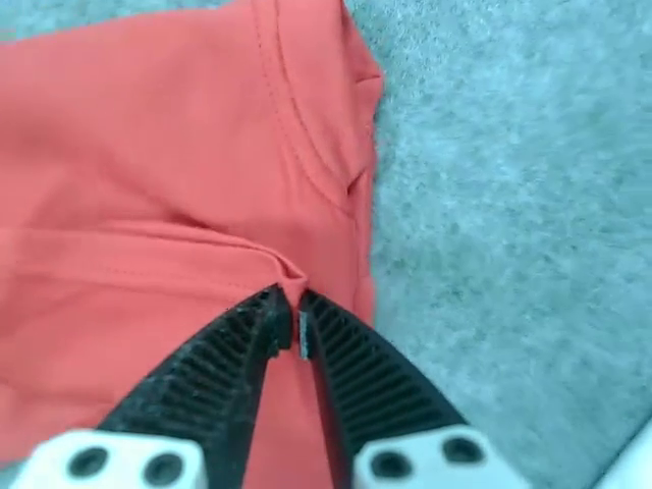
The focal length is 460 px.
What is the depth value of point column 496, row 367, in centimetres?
Approximately 19.0 centimetres.

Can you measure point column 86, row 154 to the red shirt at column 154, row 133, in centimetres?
Approximately 2.3 centimetres.

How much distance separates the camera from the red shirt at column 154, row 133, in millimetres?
Approximately 148 millimetres.

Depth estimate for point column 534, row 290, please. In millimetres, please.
Approximately 186 millimetres.

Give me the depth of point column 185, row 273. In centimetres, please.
Approximately 15.3 centimetres.

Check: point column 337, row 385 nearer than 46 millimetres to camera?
Nope.

